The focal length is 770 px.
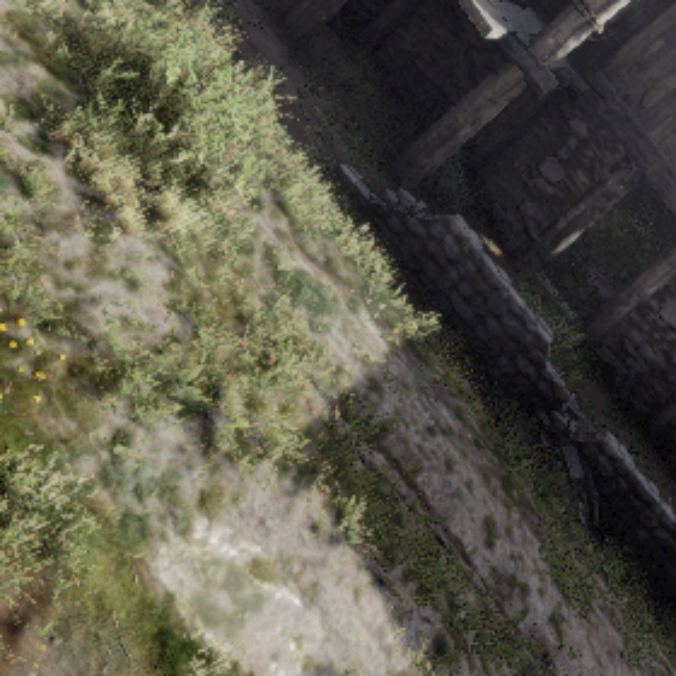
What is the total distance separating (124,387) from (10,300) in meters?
0.76

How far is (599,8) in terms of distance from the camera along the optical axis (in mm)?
8271

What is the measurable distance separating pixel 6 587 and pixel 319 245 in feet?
13.6

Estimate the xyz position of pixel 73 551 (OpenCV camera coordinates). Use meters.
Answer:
(-1.21, 1.01, 4.22)

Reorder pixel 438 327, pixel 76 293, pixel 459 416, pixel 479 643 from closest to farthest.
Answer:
1. pixel 76 293
2. pixel 479 643
3. pixel 459 416
4. pixel 438 327

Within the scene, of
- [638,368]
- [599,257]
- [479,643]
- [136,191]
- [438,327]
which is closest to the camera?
[479,643]

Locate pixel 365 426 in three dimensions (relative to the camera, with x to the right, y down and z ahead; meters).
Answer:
(0.27, 0.69, 6.35)

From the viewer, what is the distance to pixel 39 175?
17.3ft

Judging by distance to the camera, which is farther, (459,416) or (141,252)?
(459,416)

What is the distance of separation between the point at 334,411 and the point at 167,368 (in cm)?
146

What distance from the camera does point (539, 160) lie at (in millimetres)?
11171

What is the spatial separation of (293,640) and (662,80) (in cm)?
900

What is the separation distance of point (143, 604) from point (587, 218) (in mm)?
8735

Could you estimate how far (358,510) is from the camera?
5697 mm

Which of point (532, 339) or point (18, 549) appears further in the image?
point (532, 339)

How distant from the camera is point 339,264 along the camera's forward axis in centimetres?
742

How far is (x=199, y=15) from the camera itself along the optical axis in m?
7.91

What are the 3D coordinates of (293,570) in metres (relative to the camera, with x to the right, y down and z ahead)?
(-0.22, 1.39, 4.97)

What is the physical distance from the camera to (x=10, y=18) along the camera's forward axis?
20.2ft

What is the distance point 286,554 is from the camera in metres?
5.00

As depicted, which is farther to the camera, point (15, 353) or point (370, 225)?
point (370, 225)

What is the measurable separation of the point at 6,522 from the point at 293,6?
7.71 m

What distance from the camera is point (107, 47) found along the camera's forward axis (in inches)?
251
